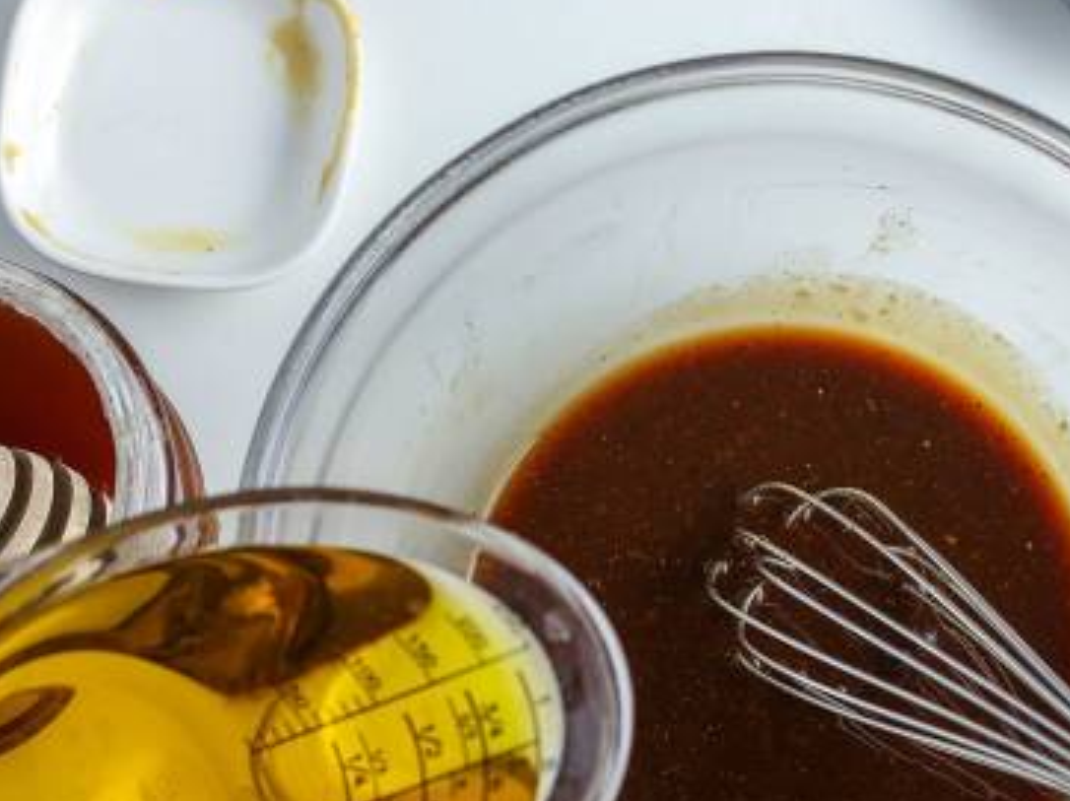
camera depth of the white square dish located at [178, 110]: 711 millimeters
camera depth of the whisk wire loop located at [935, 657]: 688 millimeters
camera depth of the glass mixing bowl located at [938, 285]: 710 millimeters
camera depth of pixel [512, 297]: 699 millimeters
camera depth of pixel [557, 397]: 704 millimeters
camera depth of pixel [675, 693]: 681 millimeters
